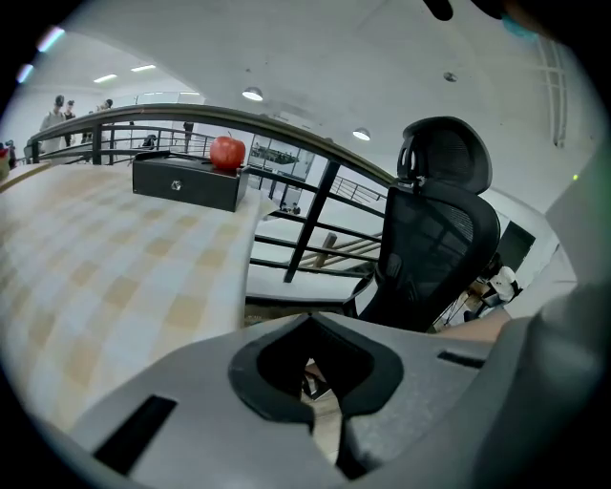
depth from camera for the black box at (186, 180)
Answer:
roughly 20.8 cm
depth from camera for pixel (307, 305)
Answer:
roughly 102.5 cm
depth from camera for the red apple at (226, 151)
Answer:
roughly 24.4 cm
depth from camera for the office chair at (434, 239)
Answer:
roughly 28.4 cm
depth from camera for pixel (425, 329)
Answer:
roughly 29.3 cm
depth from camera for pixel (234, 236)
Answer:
roughly 20.6 cm
